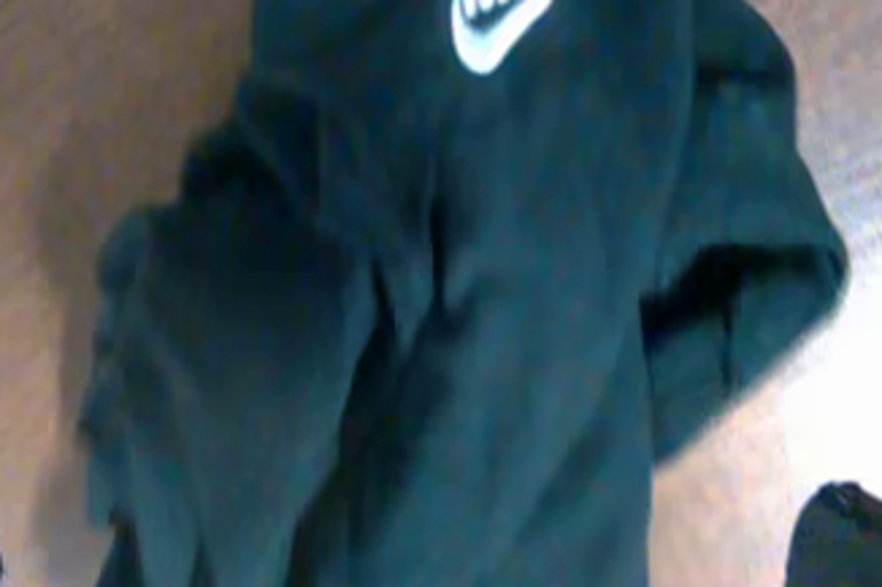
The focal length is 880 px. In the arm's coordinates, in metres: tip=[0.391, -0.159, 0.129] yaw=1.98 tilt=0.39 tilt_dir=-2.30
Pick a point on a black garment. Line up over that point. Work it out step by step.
Black garment: at (493, 252)
Spot straight below the gripper: (457, 359)
Gap right in the picture ≈ 0.007 m
Gap up in the picture ≈ 0.021 m
Picture right, in the arm's axes = (cos(yaw), sin(yaw)) = (cos(1.98), sin(1.98)) = (-0.398, 0.917)
Picture up, in the arm's axes = (-sin(yaw), cos(yaw)) = (-0.917, -0.398)
Move = gap right × picture right + gap up × picture up = 0.007 × (-0.398, 0.917) + 0.021 × (-0.917, -0.398) = (-0.022, -0.002) m
Target = tip + move = (0.391, -0.159) + (-0.022, -0.002) = (0.369, -0.161) m
Distance to move = √((-0.022)² + (-0.002)²) = 0.022 m
Lined up to begin with (within 0.02 m)? 0.022 ≥ 0.02, so no
